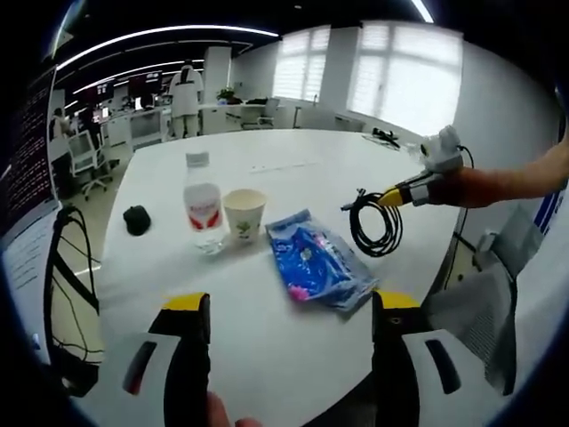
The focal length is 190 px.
### i need the depth for the surface at (x=224, y=240)
In cm, please. No need to be exact.
The surface at (x=224, y=240) appears at a camera distance of 34 centimetres.

### So how far away from us is the surface at (x=404, y=126) in this picture (cm)? No need to be exact.
From where the picture was taken, the surface at (x=404, y=126) is about 211 centimetres away.

### quick check: the surface at (x=406, y=191) or the surface at (x=389, y=231) closer to cam?
Between the surface at (x=406, y=191) and the surface at (x=389, y=231), the lens is nearest to the surface at (x=406, y=191).

### Give me the depth of the surface at (x=335, y=55). In cm, please. No need to be exact.
The surface at (x=335, y=55) appears at a camera distance of 251 centimetres.

